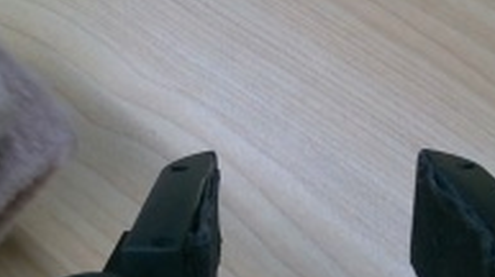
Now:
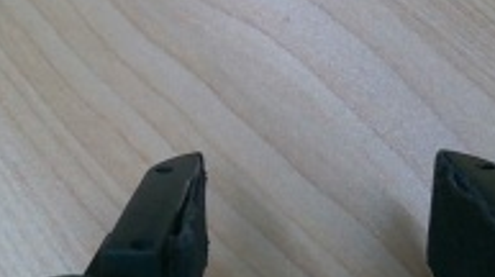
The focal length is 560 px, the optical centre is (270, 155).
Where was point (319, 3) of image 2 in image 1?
[173, 119]
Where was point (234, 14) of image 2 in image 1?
[120, 132]
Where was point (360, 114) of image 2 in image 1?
hidden
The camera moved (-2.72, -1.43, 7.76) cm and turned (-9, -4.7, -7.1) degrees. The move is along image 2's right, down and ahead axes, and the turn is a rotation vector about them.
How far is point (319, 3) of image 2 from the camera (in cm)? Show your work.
Match in image 1: (173, 119)
Lens distortion: small
Without the rotation = (173, 119) rotated by (9, 4.7, 7.1) degrees = (229, 21)
Disparity in x = 229 - 319 = -90 px
Pixels from centre = 229 - 270 = -41 px
Depth = (focal length * move right - pixels from centre * move ahead) / disparity = (560 * (-2.72) - (-41) * 7.76) / (-90) = (-1523.2 - (-318.16)) / (-90) = -1205.04 / (-90) = 13.4 cm
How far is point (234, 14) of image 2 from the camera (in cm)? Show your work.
Match in image 1: (120, 132)
Lens distortion: small
Without the rotation = (120, 132) rotated by (9, 4.7, 7.1) degrees = (175, 28)
Disparity in x = 175 - 234 = -59 px
Pixels from centre = 175 - 270 = -95 px
Depth = (focal length * move right - pixels from centre * move ahead) / disparity = (560 * (-2.72) - (-95) * 7.76) / (-59) = (-1523.2 - (-737.2)) / (-59) = -786 / (-59) = 13.3 cm
